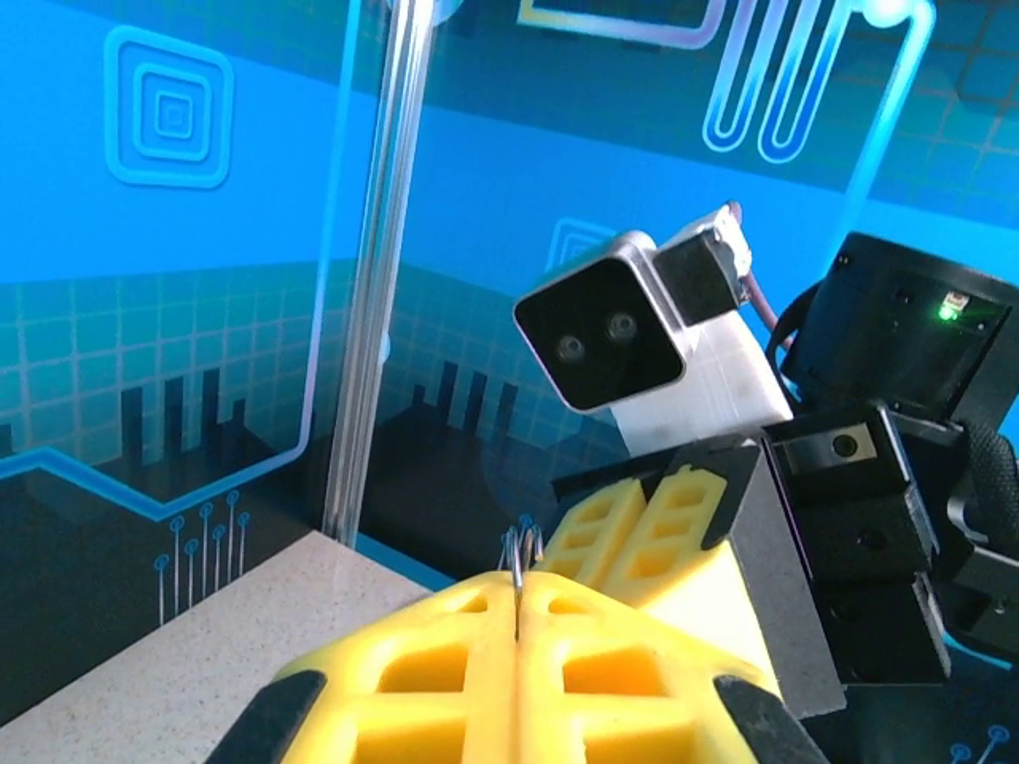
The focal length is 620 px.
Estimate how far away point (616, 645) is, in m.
0.070
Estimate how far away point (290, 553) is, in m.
0.838
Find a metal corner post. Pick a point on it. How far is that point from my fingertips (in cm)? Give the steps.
Where the fingertips would meet: at (517, 608), depth ≈ 9.3 cm
Metal corner post: at (405, 72), depth ≈ 70.1 cm
Ahead = object depth - fingertip depth = 70.1 - 9.3 = 60.8 cm
Right of the fingertips ≈ -12.0 cm
Down from the fingertips ≈ -38.5 cm
Total distance = √(ahead² + right² + down²) = √(60.8² + (-12.0)² + (-38.5)²) = 73.0 cm
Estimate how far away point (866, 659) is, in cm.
15.5
